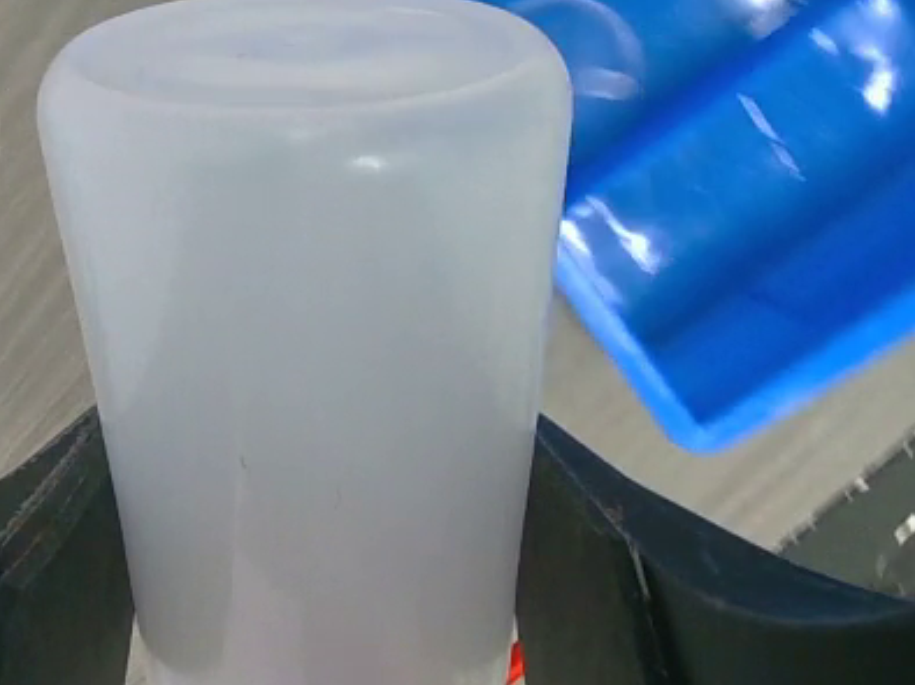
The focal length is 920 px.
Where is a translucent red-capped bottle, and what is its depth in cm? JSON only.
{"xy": [310, 319], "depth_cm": 8.7}
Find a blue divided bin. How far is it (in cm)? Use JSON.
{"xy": [809, 203], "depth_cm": 36.2}
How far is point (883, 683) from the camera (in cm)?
4.5
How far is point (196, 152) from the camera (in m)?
0.080
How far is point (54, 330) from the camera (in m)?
0.403
